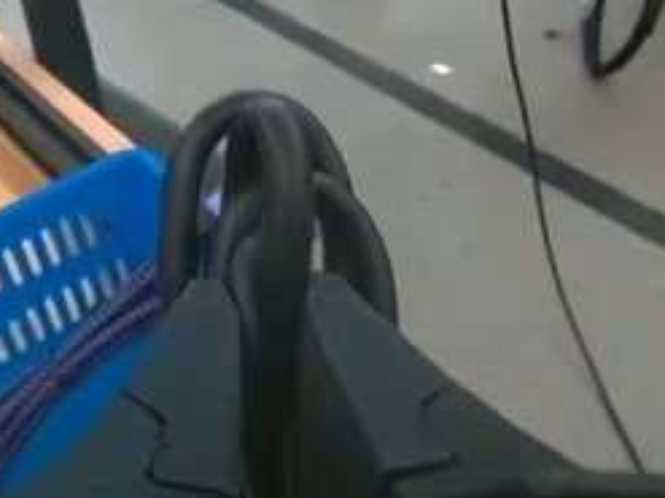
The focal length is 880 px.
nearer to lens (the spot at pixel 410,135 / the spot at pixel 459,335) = the spot at pixel 459,335
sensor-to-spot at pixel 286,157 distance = 0.4 feet
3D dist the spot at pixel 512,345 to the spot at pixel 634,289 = 0.8 feet
